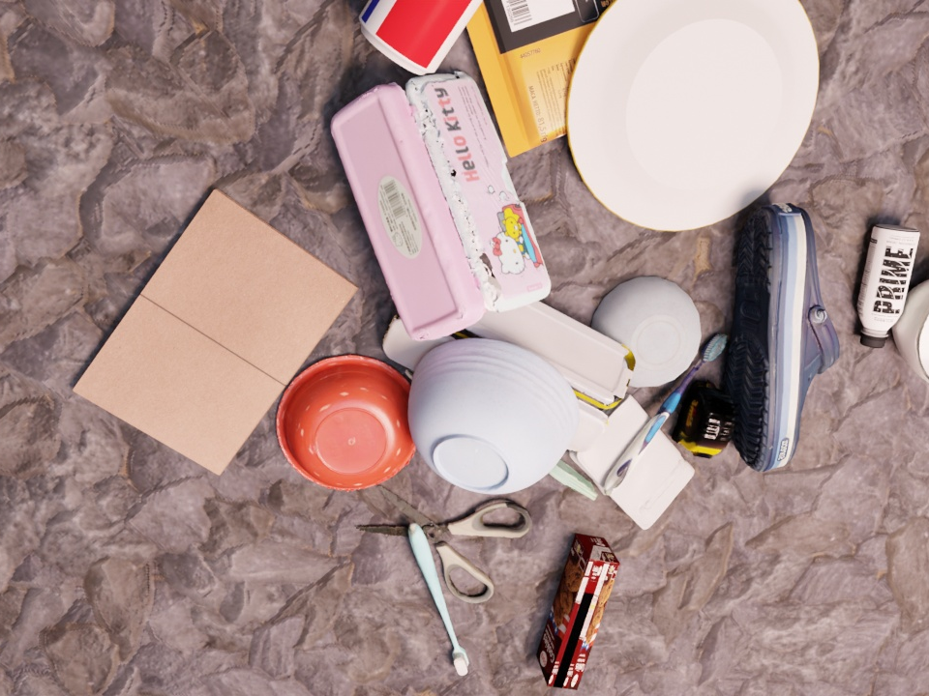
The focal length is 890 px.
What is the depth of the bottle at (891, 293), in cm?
84.4
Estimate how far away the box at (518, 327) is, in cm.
78.4
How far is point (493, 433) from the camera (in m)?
0.812
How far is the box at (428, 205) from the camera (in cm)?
72.5
